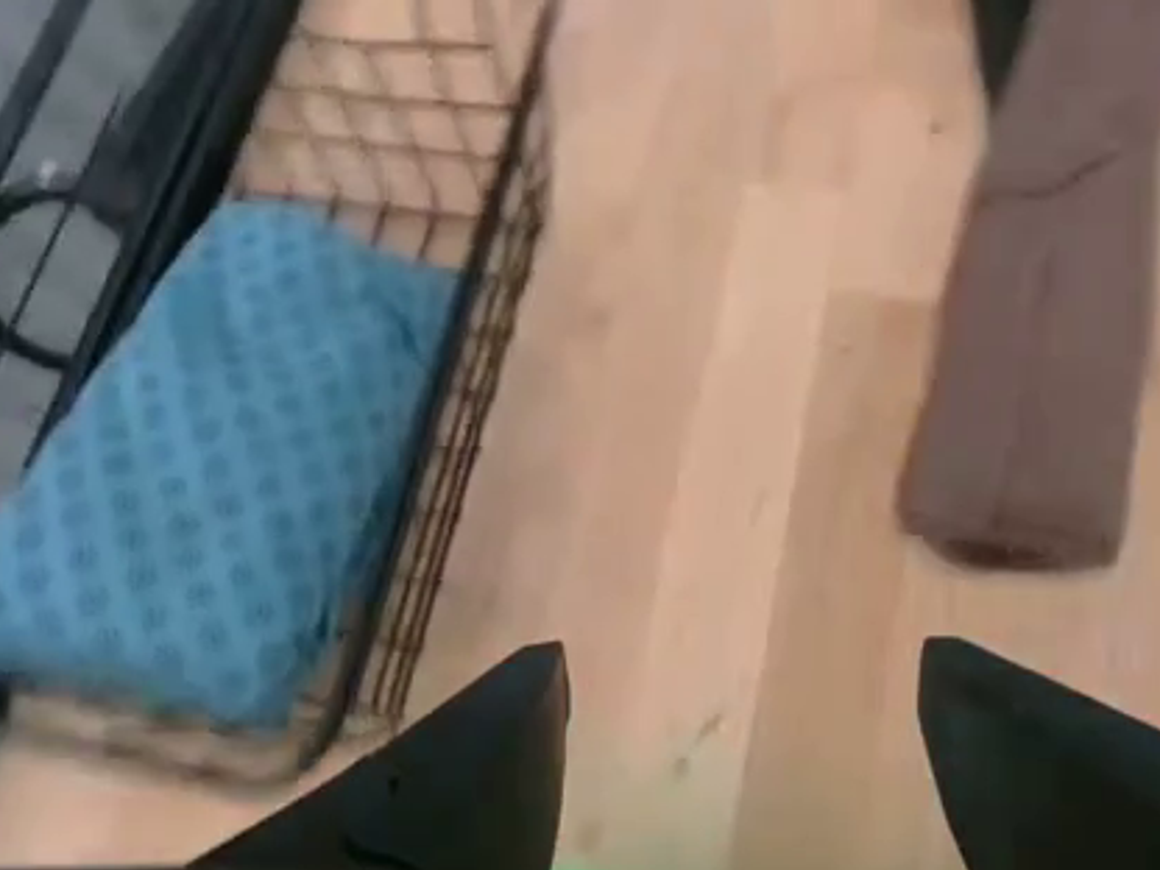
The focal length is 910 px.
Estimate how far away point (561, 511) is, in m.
0.378
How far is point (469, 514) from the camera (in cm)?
38.1
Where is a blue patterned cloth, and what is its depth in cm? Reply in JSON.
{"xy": [157, 581], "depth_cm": 29.2}
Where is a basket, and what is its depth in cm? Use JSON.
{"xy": [355, 107], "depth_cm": 45.4}
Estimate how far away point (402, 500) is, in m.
0.355
